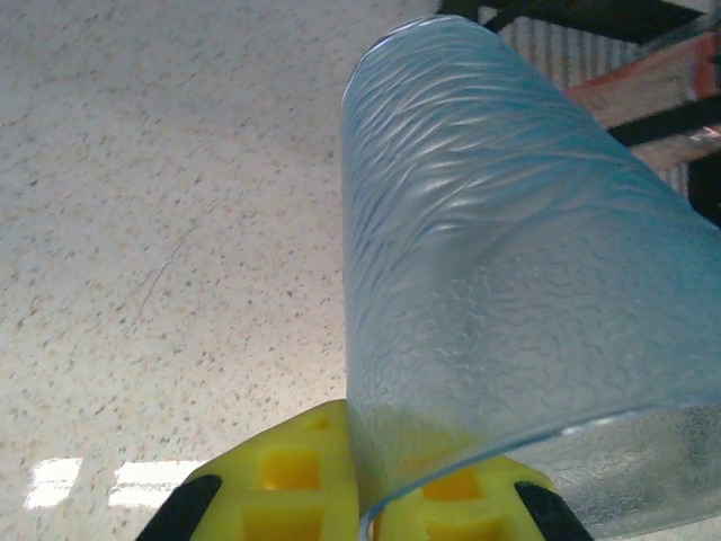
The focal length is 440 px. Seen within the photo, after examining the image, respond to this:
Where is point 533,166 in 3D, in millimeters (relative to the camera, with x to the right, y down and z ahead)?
(30, -18, 76)

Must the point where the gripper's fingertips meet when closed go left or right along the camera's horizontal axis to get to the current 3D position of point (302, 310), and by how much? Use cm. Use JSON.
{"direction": "left", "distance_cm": 4.2}

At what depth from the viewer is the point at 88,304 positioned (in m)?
0.265

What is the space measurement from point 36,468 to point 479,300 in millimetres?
301

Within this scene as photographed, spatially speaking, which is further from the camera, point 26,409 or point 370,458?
point 26,409

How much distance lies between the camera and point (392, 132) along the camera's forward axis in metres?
0.098

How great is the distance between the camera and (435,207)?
79 mm

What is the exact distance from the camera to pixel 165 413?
278mm

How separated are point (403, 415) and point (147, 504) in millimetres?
282

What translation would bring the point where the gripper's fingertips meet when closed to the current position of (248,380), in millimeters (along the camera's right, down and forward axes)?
(-77, 41, 204)

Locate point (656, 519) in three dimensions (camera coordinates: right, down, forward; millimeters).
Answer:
(80, 67, 117)

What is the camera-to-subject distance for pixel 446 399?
60mm

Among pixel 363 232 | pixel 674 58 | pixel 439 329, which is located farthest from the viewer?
pixel 674 58

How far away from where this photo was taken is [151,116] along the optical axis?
0.916ft

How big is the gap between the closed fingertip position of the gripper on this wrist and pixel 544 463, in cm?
6.0

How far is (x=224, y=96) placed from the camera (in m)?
0.295

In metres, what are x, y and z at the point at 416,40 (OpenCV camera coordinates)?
(0.015, -0.062, 0.117)

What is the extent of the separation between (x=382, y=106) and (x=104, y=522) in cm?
29.8

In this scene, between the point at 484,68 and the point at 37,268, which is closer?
the point at 484,68

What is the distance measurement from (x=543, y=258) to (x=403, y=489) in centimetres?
3.9

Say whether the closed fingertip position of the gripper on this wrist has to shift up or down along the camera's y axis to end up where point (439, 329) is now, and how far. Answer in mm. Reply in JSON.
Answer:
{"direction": "up", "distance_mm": 25}

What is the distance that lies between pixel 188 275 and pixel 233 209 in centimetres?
5.3

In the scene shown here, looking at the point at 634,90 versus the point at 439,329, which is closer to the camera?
the point at 439,329

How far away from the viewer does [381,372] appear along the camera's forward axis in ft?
0.230

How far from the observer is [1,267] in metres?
0.250

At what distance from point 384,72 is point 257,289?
21.1 cm

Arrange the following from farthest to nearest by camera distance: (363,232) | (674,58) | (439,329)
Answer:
(674,58) > (363,232) > (439,329)
